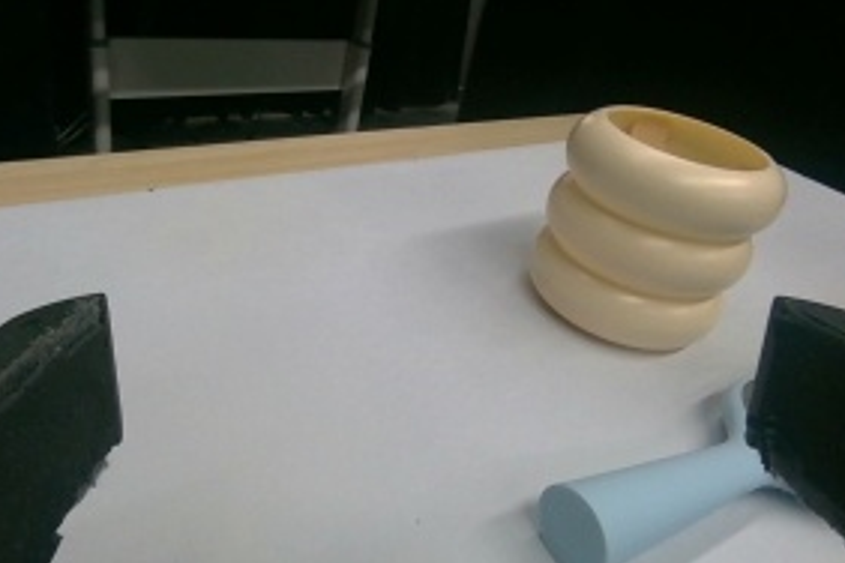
I'm wondering whether the cream holder is less wide than 22 cm.
yes
